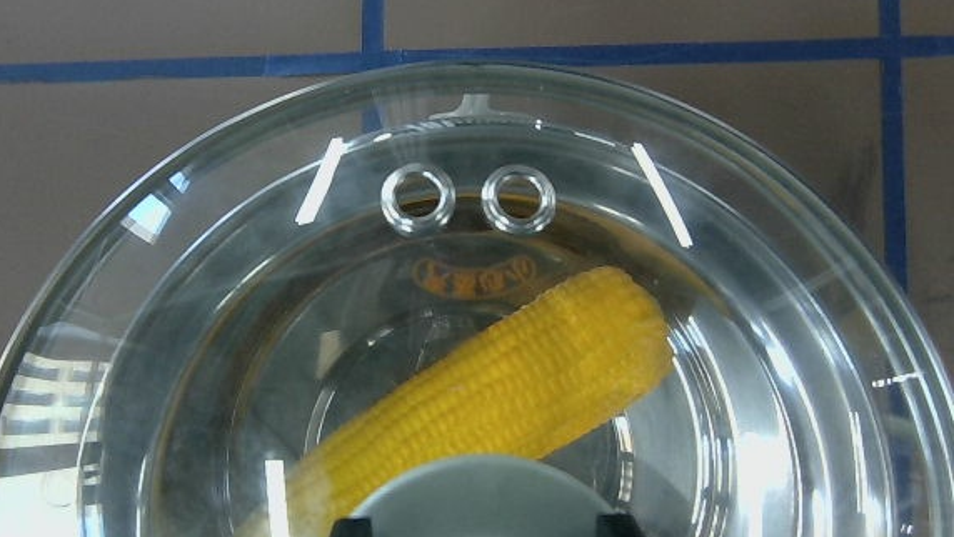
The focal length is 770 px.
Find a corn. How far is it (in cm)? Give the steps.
Location: (559, 366)
Endpoints: (291, 533), (658, 305)
Size in the image = √((658 - 291)² + (533 - 305)²) = 432 px
Physical size ≈ 14.1 cm
Depth = focal length · physical size / size in the image = 770 · 14.1 / 432 = 25.1 cm
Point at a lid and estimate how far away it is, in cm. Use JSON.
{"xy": [337, 235], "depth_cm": 23.4}
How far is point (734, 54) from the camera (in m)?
0.358
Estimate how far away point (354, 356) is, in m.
0.271
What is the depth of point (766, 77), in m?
0.358
